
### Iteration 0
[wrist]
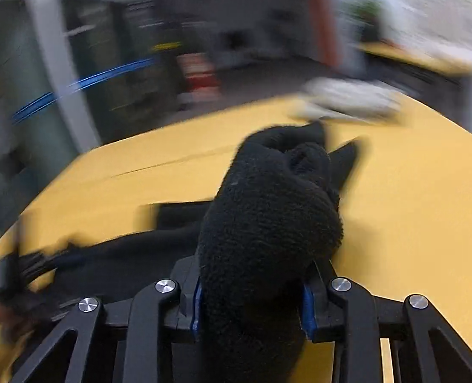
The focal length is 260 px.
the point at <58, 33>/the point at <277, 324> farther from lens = The point at <58, 33>.
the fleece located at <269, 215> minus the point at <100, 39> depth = -2.49 m.
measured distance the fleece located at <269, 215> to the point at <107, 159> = 1.03 m.

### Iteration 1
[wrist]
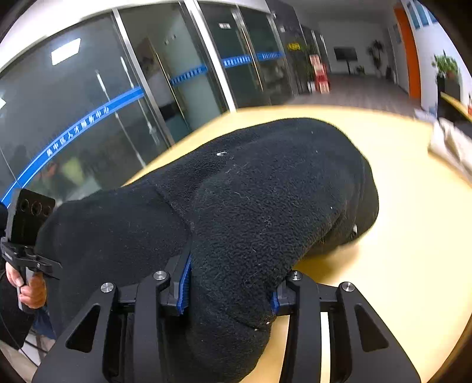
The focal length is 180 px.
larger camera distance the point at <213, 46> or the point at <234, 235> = The point at <213, 46>.
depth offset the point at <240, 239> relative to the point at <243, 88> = -2.38 m.
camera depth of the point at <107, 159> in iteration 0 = 0.96 m.
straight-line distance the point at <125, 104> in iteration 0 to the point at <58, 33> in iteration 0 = 1.36 m.
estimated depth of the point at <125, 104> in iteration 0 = 3.12 m.
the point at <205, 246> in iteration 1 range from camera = 0.10 m.
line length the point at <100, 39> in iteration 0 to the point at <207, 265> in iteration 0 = 3.58 m.
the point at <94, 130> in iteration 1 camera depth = 1.25 m.
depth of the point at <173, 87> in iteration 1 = 2.26 m.
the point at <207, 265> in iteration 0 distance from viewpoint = 0.09 m.
